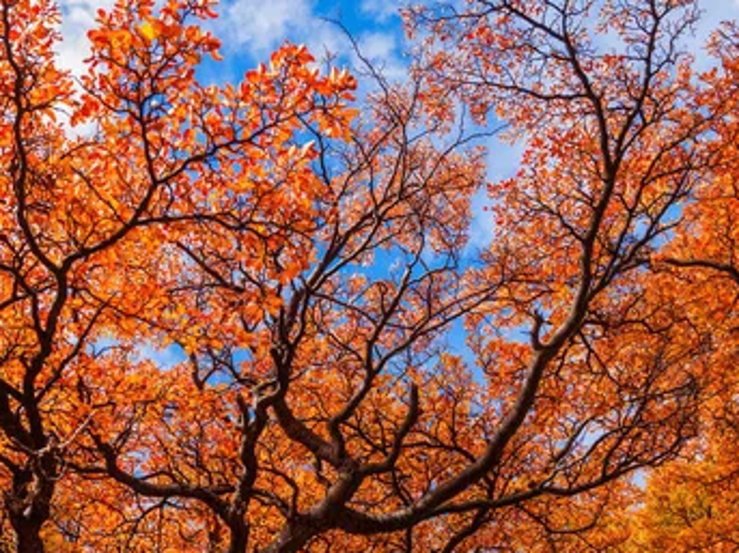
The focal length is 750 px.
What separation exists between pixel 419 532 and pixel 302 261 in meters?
8.82

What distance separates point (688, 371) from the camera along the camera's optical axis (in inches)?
536

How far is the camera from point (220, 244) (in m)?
9.50

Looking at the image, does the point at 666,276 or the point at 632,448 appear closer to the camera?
the point at 632,448

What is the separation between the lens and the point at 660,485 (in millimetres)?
19300

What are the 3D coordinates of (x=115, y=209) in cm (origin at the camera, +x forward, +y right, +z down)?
(754, -262, -68)

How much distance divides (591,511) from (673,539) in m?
2.11

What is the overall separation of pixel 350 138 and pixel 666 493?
587 inches

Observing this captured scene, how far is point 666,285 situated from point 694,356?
139cm

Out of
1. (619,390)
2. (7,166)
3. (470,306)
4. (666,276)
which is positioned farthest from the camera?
(666,276)

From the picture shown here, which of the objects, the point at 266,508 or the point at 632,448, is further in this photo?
the point at 266,508

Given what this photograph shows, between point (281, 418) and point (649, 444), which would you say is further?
point (649, 444)

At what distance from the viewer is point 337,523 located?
8327 millimetres

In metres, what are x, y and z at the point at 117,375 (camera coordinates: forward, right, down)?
(12.08, -4.20, 1.65)

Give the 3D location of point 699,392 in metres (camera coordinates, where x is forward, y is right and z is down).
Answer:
(11.59, 4.99, 1.78)

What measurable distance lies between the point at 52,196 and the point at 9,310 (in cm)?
274

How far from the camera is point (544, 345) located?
8.13 metres

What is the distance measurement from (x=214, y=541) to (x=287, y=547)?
14.0ft

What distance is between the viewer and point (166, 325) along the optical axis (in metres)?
9.53

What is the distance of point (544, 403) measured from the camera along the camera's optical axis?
1390 cm

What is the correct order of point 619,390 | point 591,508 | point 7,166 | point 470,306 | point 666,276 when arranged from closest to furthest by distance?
1. point 7,166
2. point 470,306
3. point 619,390
4. point 666,276
5. point 591,508

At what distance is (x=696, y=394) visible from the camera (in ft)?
36.9

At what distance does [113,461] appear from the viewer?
7562mm
